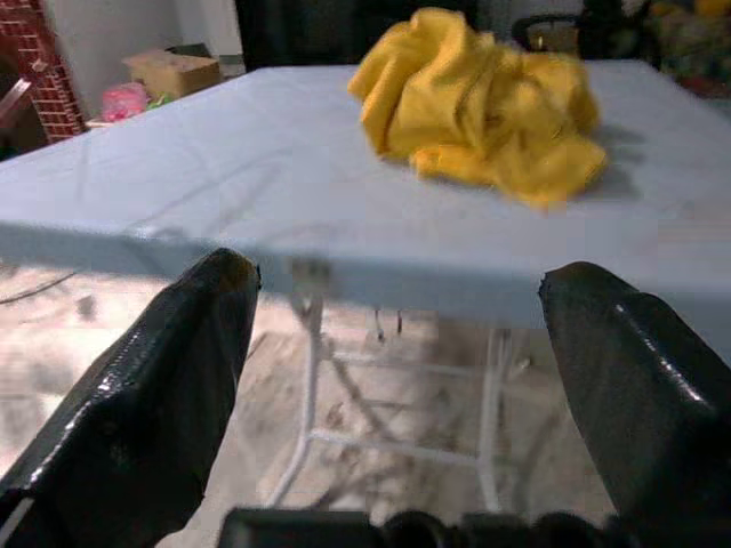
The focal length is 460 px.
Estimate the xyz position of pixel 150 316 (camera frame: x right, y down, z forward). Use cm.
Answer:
(-3.3, 0.7, 7.1)

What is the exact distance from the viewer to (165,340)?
0.214 feet

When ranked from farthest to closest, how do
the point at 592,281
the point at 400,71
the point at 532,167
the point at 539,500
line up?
1. the point at 539,500
2. the point at 400,71
3. the point at 532,167
4. the point at 592,281

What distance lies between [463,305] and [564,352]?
0.184m

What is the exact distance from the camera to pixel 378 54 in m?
0.409

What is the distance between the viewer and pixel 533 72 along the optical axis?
1.390ft

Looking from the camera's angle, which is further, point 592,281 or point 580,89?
point 580,89

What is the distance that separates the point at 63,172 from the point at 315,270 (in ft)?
1.076

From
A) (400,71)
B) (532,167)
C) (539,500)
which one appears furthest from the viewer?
(539,500)

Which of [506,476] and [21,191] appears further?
[506,476]

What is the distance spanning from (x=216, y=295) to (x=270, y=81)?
2.776 ft

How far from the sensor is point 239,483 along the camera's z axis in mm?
942

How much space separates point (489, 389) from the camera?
30.62 inches

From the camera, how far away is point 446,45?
1.225ft

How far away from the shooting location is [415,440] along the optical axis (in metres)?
1.005

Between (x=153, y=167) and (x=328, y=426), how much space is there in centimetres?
75.3

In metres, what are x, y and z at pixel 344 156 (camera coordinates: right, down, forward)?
(-0.019, -0.108, 0.446)

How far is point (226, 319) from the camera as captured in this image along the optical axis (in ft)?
0.265

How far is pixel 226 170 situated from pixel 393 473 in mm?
738

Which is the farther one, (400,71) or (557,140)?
(400,71)

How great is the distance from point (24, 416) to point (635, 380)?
1410 millimetres

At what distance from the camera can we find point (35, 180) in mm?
440

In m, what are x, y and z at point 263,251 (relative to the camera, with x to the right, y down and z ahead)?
(-0.066, -0.012, 0.305)
